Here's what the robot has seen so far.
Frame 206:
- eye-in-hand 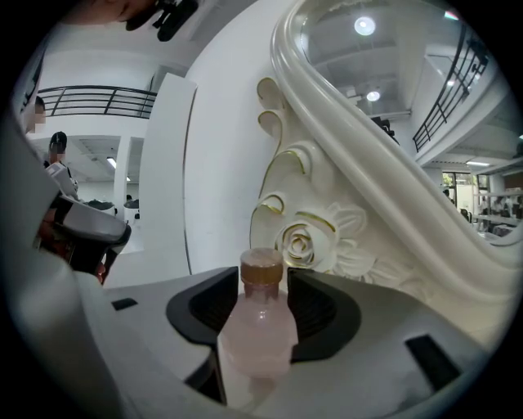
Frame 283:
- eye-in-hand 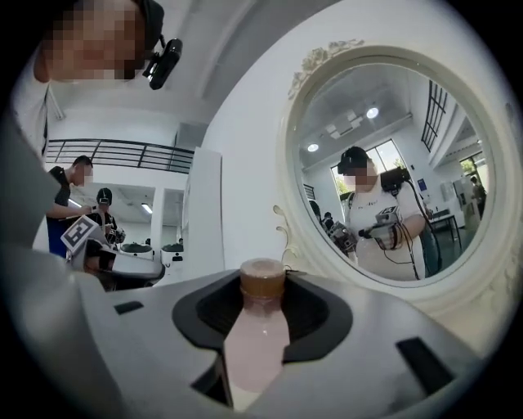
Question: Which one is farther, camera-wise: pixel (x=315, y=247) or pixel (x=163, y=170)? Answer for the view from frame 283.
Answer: pixel (x=163, y=170)

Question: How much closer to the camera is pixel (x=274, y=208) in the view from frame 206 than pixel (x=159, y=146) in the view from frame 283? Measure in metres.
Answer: 2.440 m

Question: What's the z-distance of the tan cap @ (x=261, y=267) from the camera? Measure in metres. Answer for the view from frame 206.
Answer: 0.080 m

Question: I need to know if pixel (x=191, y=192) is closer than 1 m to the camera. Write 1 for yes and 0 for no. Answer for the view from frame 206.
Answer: 1

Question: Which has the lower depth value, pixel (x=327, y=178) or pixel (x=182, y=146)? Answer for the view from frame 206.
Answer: pixel (x=327, y=178)

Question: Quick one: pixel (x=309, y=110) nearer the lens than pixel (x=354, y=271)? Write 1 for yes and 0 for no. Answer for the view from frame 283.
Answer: 0

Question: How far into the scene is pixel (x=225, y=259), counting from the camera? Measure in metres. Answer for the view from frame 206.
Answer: 0.473 m

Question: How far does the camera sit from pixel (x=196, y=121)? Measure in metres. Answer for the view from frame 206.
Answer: 0.591 m

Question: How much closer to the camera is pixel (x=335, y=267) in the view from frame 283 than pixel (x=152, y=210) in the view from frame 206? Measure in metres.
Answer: 0.322 m

